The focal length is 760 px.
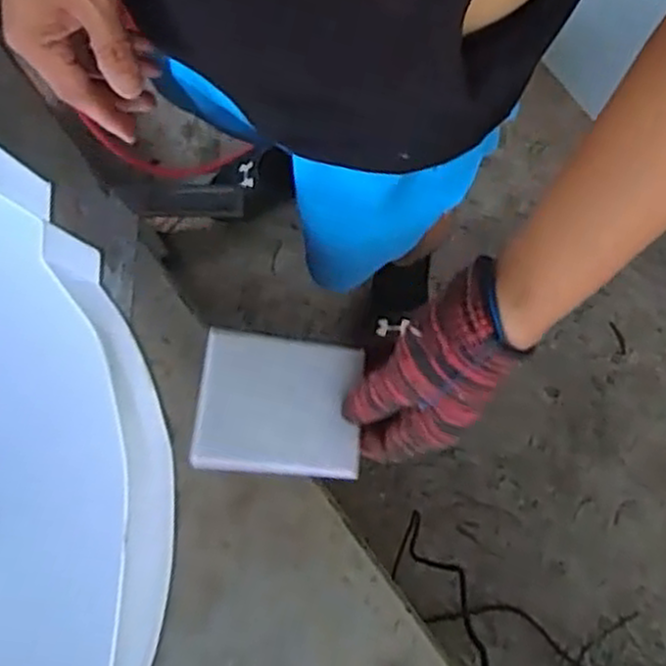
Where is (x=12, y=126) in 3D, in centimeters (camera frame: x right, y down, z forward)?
(-28.0, -18.3, 67.1)

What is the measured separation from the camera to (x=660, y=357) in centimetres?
133.5

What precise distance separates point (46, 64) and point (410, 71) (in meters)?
0.234

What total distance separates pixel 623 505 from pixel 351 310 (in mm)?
570

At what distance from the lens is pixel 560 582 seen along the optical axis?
4.301 feet

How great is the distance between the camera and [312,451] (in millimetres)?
497

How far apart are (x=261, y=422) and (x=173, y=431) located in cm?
14.9

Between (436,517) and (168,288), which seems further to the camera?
(436,517)

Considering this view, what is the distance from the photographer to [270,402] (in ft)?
1.641

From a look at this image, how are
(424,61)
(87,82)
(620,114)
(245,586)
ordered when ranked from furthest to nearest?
1. (245,586)
2. (87,82)
3. (620,114)
4. (424,61)

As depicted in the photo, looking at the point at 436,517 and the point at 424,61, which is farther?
the point at 436,517

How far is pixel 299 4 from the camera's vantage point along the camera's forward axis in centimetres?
34.0

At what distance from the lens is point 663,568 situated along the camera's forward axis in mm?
1307

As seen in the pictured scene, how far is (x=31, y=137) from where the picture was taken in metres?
0.670

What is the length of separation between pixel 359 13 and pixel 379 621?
1.467 feet

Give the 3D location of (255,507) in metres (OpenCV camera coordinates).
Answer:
(-0.058, 0.130, 0.620)

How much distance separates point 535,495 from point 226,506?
83.6cm

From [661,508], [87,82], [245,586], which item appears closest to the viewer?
[87,82]

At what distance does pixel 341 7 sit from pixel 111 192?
0.383m

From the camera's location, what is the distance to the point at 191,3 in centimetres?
41.5

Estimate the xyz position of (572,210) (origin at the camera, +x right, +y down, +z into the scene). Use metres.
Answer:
(0.132, -0.068, 0.408)

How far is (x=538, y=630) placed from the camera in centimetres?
131.8

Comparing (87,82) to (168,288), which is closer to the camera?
(87,82)
